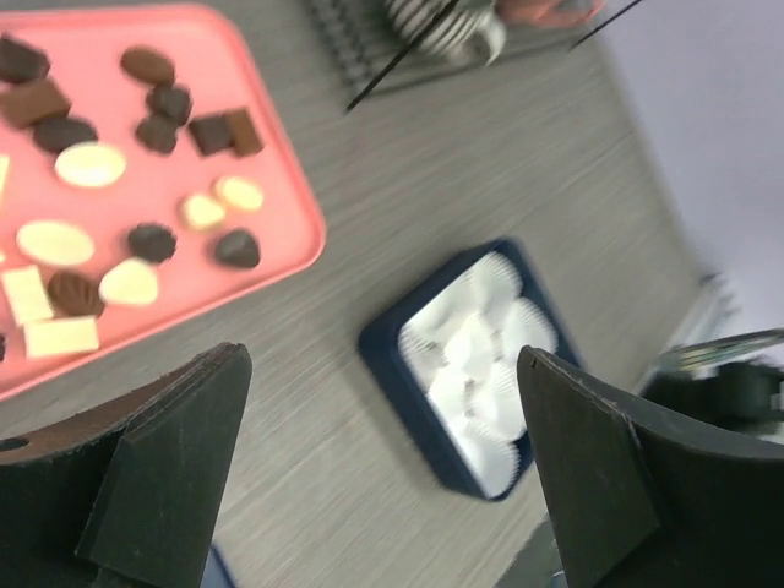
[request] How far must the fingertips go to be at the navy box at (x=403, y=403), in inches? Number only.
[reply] 10.7
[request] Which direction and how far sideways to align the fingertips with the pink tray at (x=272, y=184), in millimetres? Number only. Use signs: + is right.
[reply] -93
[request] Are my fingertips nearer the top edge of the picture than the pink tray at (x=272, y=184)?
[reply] no
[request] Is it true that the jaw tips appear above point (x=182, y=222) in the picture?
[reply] no
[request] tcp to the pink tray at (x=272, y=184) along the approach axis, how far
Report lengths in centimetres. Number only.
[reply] 24.1
